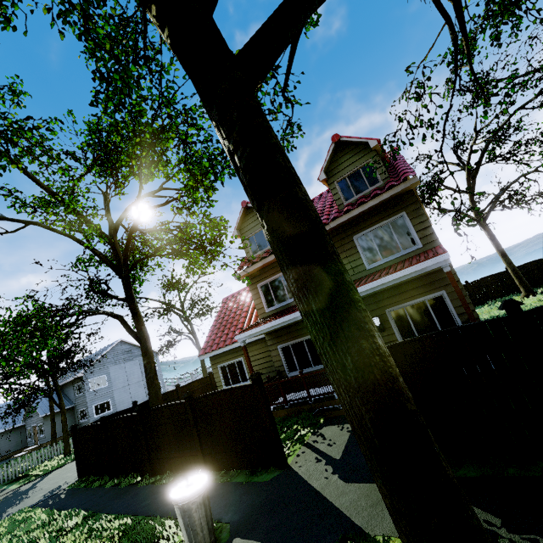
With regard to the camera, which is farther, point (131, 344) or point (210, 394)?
point (131, 344)

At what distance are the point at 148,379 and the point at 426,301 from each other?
44.2 ft

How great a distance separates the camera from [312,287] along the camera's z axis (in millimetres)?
2234

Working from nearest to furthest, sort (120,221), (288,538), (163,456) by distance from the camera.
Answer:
(288,538)
(163,456)
(120,221)

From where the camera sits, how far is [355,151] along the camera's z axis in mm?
10625

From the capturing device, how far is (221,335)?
15.7m

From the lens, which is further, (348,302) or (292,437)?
(292,437)

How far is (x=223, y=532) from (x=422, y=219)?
9.94 m

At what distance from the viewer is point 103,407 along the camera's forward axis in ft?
107

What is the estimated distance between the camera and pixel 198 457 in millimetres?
8078

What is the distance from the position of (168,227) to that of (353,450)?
17809 millimetres

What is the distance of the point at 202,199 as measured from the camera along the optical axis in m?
9.64

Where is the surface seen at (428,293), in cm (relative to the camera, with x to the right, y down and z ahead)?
(530, 76, 920)

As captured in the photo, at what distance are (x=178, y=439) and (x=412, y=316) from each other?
28.7 feet

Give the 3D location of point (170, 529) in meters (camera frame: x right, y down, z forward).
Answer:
(-2.12, 5.38, 5.67)

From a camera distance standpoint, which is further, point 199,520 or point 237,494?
point 237,494

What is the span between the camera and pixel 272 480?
6121 mm

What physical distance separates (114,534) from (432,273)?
36.5 ft

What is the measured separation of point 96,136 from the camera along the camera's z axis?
12445 mm

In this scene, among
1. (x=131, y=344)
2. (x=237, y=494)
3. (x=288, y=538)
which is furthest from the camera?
(x=131, y=344)

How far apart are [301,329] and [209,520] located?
299 inches

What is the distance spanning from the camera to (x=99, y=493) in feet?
31.1

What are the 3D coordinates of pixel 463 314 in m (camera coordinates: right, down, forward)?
(6.13, 1.37, 8.66)
